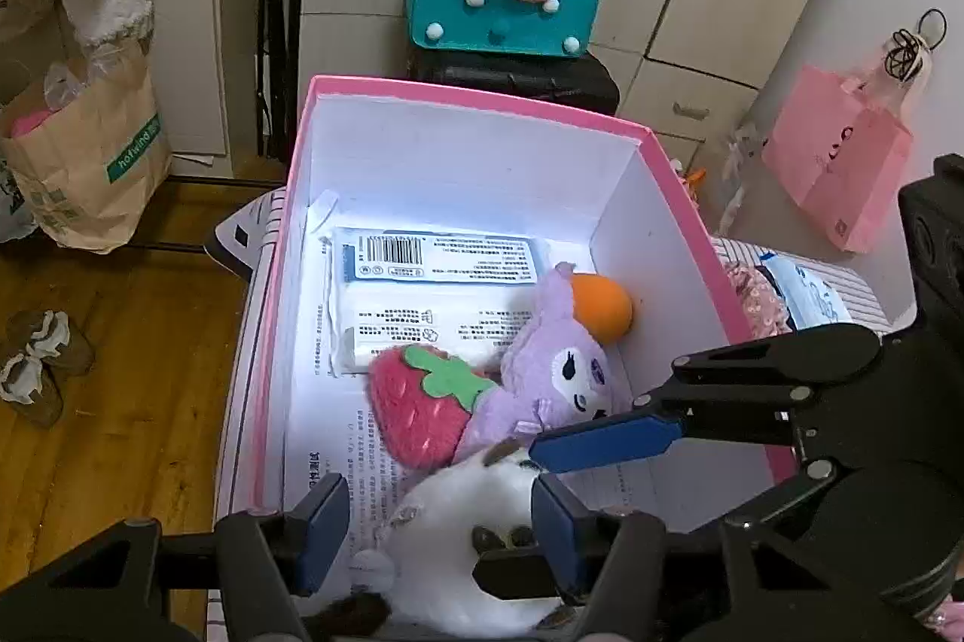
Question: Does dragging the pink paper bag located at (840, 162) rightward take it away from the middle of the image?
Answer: yes

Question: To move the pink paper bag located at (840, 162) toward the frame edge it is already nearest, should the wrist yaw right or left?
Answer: left

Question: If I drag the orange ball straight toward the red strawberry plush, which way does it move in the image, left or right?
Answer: left

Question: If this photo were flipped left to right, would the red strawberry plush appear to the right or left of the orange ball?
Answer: right

